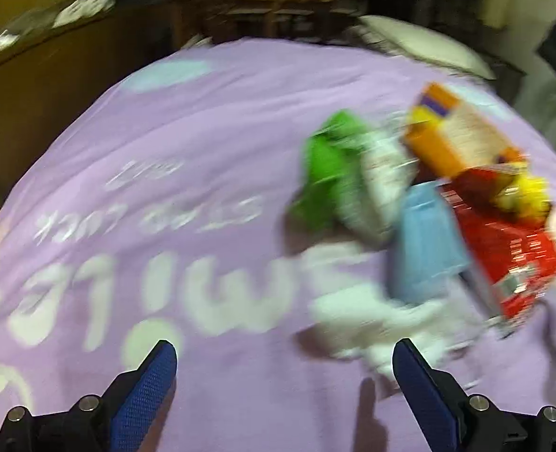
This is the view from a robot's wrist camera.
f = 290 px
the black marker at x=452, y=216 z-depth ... can't see any black marker
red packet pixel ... x=509, y=249
